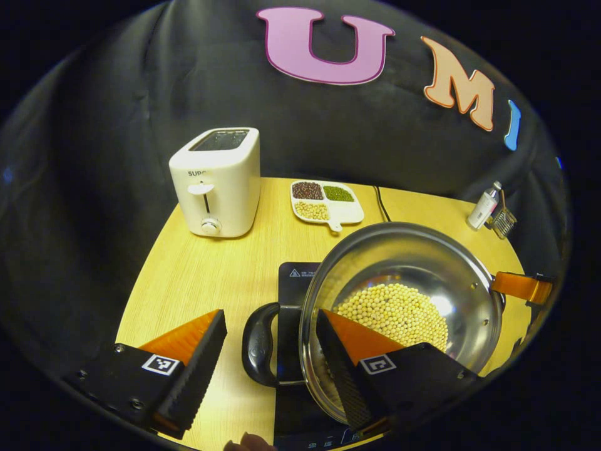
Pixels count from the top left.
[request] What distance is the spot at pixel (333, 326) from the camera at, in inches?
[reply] I'd estimate 4.5in.
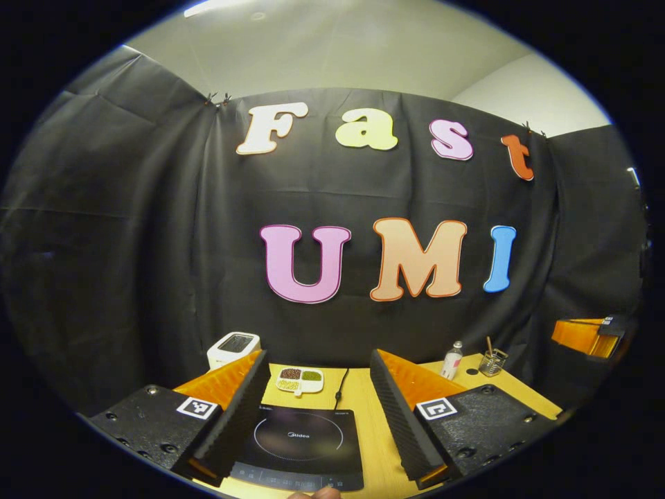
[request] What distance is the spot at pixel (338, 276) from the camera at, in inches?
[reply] I'd estimate 28.0in.
